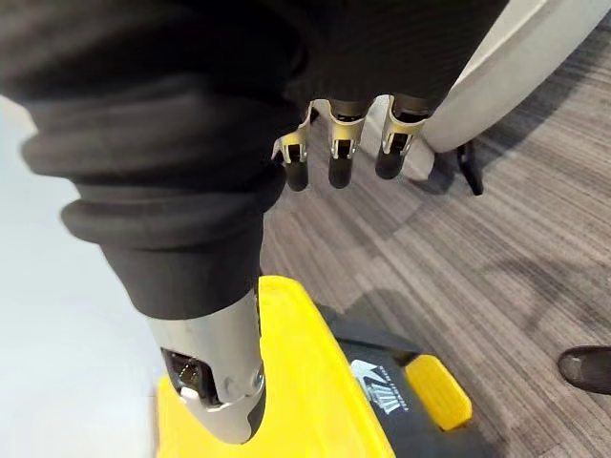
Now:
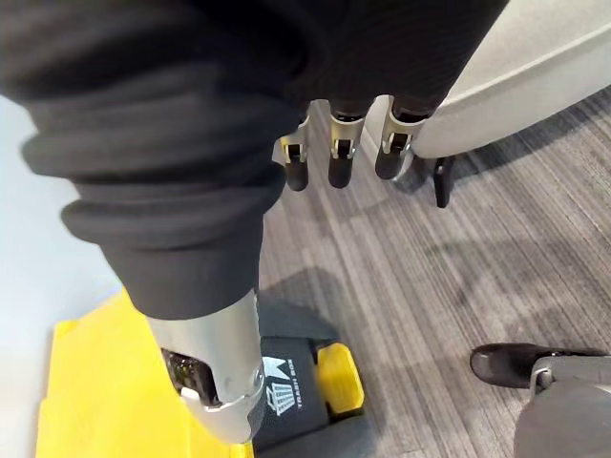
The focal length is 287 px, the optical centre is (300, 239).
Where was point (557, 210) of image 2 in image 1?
[593, 159]
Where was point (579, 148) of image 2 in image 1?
[588, 102]
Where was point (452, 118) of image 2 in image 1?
[457, 97]
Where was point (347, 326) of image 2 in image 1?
[426, 335]
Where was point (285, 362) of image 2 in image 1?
[377, 367]
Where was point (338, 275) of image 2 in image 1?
[399, 287]
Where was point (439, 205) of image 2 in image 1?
[476, 193]
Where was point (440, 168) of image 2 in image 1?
[463, 157]
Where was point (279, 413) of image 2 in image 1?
[387, 412]
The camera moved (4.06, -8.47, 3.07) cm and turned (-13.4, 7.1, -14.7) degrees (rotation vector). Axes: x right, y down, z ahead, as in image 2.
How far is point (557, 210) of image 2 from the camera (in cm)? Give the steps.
Same point in image 1: (593, 159)
Lens distortion: small
With the camera's turn undone = (593, 159) rotated by (13.4, -7.1, 14.7) degrees = (561, 167)
Disparity in y = 167 - 210 = -43 px
Pixels from centre = 167 - 239 = -72 px
Depth = (focal length · move down - pixels from centre · move ahead) / disparity = (287 · (-8.47) - (-72) · 3.07) / (-43) = (-2430.89 - (-221.04)) / (-43) = -2209.85 / (-43) = 51.4 cm
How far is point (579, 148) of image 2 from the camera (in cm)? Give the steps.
Same point in image 1: (588, 102)
Lens distortion: small
With the camera's turn undone = (588, 102) rotated by (13.4, -7.1, 14.7) degrees = (582, 110)
Disparity in y = 110 - 148 = -38 px
Pixels from centre = 110 - 239 = -129 px
Depth = (focal length · move down - pixels from centre · move ahead) / disparity = (287 · (-8.47) - (-129) · 3.07) / (-38) = (-2430.89 - (-396.03)) / (-38) = -2034.86 / (-38) = 53.5 cm
